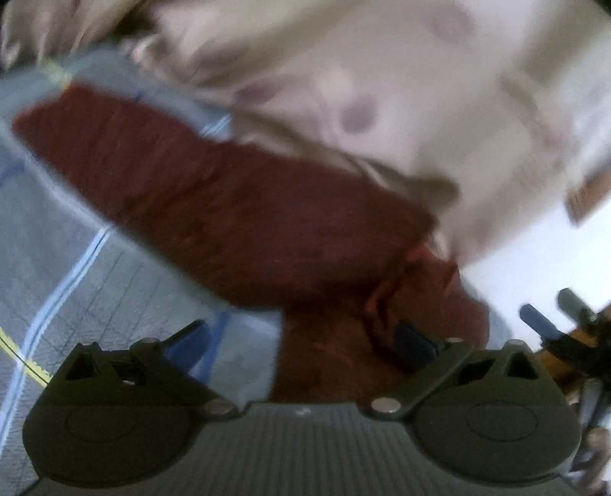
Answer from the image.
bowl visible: No
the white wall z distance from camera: 20.2in
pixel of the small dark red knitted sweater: (244,221)
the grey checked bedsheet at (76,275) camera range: 5.1in
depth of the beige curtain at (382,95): 14.8in
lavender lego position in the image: Not in view
